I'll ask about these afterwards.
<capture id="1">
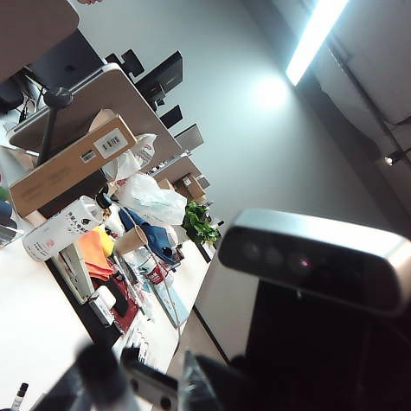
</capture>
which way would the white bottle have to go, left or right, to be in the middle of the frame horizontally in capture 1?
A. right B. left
A
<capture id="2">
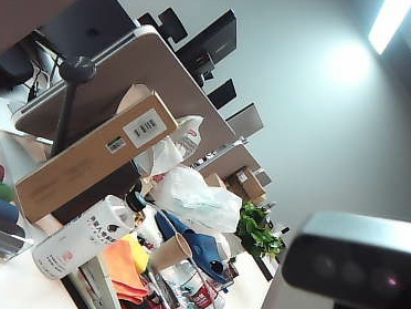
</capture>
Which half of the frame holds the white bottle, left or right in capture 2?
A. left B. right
A
